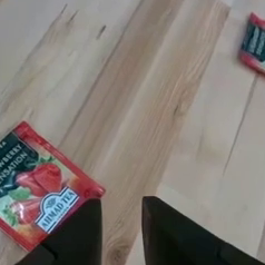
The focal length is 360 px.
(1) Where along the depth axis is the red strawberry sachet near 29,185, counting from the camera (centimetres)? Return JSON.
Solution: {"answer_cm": 23.0}
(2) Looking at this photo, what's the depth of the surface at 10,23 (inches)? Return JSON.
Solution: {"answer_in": 11.0}
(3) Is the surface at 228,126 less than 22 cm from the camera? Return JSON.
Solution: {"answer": false}
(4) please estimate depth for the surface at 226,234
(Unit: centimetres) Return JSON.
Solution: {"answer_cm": 26.8}
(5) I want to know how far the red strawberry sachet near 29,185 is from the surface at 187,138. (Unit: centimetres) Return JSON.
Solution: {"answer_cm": 12.9}
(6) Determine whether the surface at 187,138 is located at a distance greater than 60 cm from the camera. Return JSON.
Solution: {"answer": false}
